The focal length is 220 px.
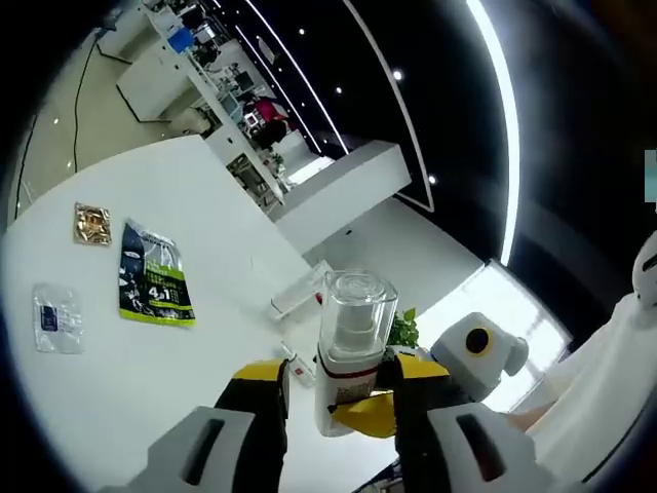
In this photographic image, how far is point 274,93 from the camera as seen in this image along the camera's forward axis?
15.745 feet

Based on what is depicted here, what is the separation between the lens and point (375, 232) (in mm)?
3751

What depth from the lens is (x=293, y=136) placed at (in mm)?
5030

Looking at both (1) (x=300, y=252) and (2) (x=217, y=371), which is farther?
(1) (x=300, y=252)

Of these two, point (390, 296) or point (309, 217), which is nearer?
point (390, 296)

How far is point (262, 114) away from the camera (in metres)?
3.733

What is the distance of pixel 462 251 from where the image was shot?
2835mm

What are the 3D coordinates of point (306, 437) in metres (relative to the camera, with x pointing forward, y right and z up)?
(0.276, -0.054, -0.298)

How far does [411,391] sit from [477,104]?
2.454 metres

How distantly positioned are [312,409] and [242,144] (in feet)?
8.834

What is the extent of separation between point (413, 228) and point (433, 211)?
47.4cm

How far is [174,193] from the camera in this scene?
0.360 metres

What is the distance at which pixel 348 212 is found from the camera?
10.101 ft

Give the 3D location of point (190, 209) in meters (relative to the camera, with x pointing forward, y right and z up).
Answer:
(0.403, -0.339, 0.119)

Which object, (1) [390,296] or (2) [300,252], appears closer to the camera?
(1) [390,296]

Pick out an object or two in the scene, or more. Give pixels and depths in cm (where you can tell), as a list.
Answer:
- small gold packet [92,223]
- clear sachet [53,316]
- green-and-black packet [154,288]: 20.4 cm
- large white table [154,349]

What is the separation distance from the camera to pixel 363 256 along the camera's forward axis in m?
3.528

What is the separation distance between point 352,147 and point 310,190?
2427mm
